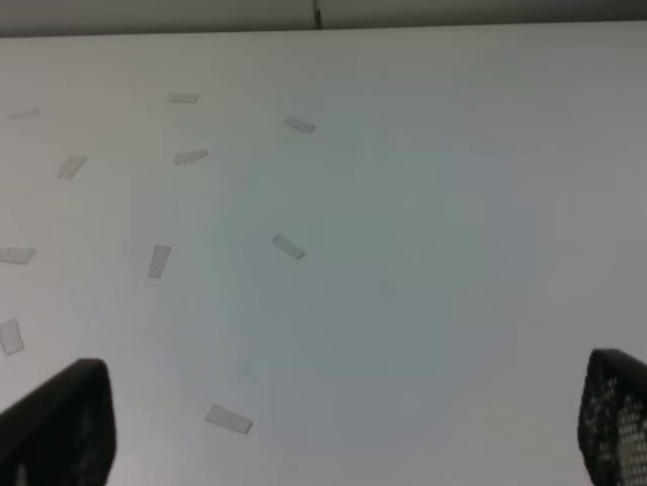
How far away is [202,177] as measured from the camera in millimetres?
518

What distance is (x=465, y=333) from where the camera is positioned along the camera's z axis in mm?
397

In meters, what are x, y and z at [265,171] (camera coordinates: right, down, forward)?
(-0.048, -0.064, 0.517)

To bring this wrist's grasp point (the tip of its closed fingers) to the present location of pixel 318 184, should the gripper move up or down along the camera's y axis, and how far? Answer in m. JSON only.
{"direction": "up", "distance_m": 0.082}

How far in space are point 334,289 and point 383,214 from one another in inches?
3.18

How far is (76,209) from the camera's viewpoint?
497 mm

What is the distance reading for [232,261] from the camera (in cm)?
45.3

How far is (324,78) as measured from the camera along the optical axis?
1.964 ft

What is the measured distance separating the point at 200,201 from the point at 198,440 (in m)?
0.204

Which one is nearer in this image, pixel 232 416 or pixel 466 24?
pixel 232 416

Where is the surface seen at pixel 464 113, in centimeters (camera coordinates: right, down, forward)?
(12.7, -11.8, 54.3)

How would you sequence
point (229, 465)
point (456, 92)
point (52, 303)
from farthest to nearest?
point (456, 92)
point (52, 303)
point (229, 465)

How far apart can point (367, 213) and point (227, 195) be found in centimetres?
11.7

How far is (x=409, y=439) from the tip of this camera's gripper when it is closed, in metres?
0.252

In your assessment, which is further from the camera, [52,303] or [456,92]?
[456,92]

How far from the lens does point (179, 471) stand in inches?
13.88

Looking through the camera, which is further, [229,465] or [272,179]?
[272,179]

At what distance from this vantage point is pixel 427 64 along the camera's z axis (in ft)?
1.962

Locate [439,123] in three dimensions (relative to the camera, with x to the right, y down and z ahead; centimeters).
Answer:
(10.4, -10.9, 53.8)

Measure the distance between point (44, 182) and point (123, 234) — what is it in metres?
0.102

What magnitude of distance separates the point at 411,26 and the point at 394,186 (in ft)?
0.810

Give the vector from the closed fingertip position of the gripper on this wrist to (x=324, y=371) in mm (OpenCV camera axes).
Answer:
(-3, 49, 271)

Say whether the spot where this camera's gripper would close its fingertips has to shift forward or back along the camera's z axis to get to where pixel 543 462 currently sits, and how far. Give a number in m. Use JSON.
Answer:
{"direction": "forward", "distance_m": 0.219}

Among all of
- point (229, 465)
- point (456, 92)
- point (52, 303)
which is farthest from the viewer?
point (456, 92)

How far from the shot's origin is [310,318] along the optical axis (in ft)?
1.364

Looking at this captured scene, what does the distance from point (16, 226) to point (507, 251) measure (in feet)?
1.245

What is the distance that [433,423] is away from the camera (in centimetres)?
35.9
